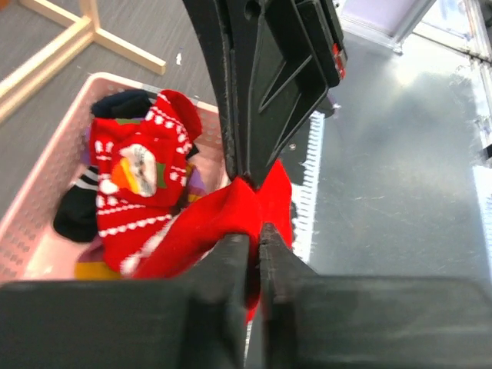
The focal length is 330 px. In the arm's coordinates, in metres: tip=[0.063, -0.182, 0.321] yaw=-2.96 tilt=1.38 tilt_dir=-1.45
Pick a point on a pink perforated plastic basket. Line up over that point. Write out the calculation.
Pink perforated plastic basket: at (26, 254)
Going straight down, the gripper lands at: (252, 226)
Gap right in the image ≈ -0.196 m
Gap up in the image ≈ 0.059 m (measured in the arm's xy plane; from this camera angle, the point appears below the landing spot)
Image right, in the arm's axes = (cos(yaw), sin(yaw)) = (cos(-2.96), sin(-2.96)) = (-0.984, -0.181)
Image up, in the arm's axes = (-sin(yaw), cos(yaw)) = (0.181, -0.984)
Move = gap right · image right + gap up · image up = -0.196 · (-0.984, -0.181) + 0.059 · (0.181, -0.984) = (0.204, -0.023) m
Goal = tip + move = (0.063, -0.182) + (0.204, -0.023) = (0.267, -0.205) m
Length of the move = √(0.204² + (-0.023)²) = 0.205 m
Lined up before the move (within 0.02 m)? 0.205 ≥ 0.02, so no
